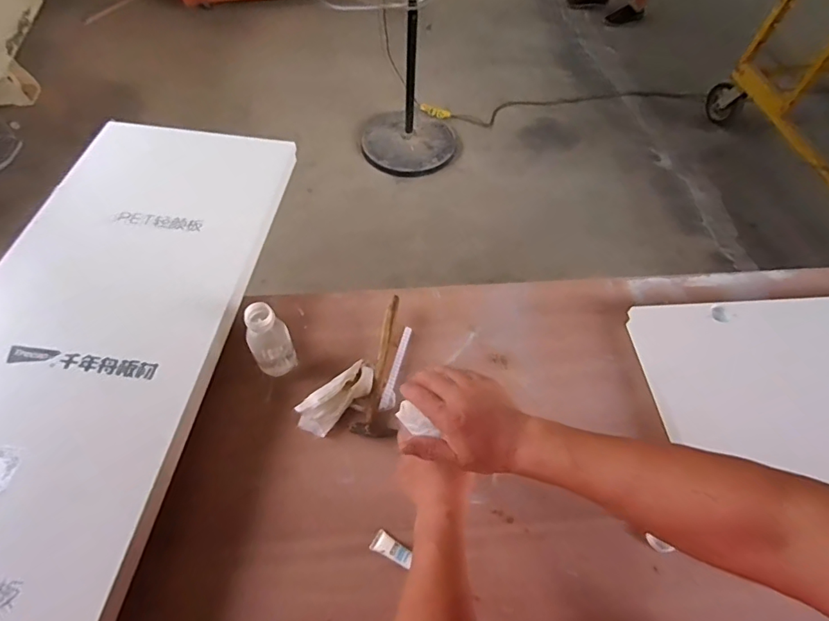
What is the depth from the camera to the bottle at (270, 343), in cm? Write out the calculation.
Edge pixels: (255, 302), (282, 376)
True size parallel to the image plane: about 11.9 cm
Apparent size = sqrt((282 - 255)^2 + (376 - 302)^2) = 79 px
Focal length: about 480 px
Distance = focal length * true size / apparent size = 480 * 11.9 / 79 = 72.3 cm
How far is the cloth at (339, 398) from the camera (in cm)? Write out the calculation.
Edge pixels: (302, 429), (368, 365)
True size parallel to the image plane: about 14.3 cm
Apparent size = sqrt((368 - 302)^2 + (429 - 365)^2) = 92 px
Distance = focal length * true size / apparent size = 480 * 14.3 / 92 = 74.6 cm
